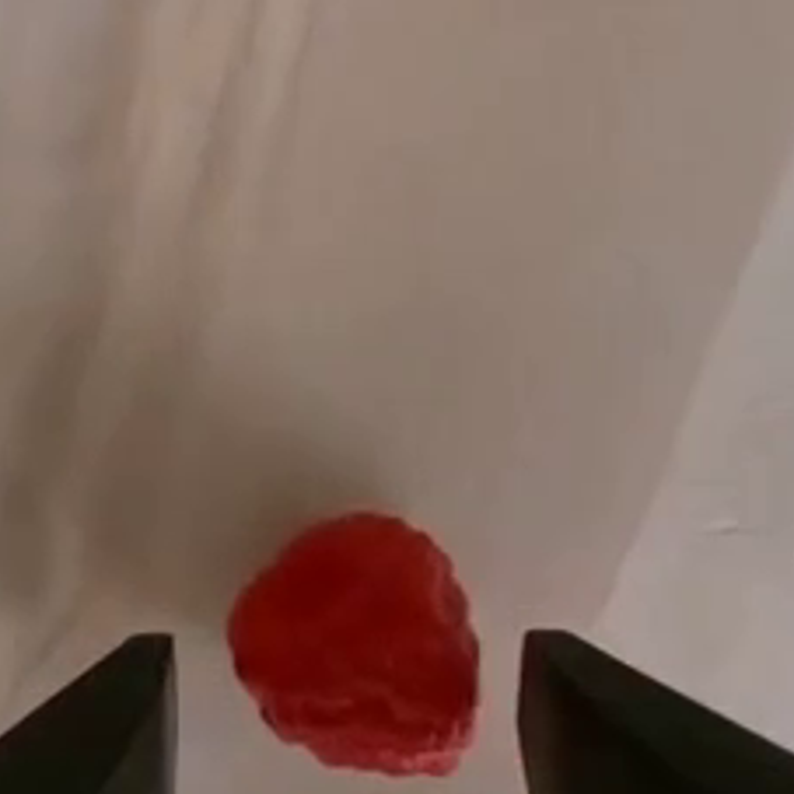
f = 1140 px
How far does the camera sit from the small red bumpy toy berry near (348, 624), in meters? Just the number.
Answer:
0.109
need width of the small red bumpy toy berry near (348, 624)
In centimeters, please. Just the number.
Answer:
2.4
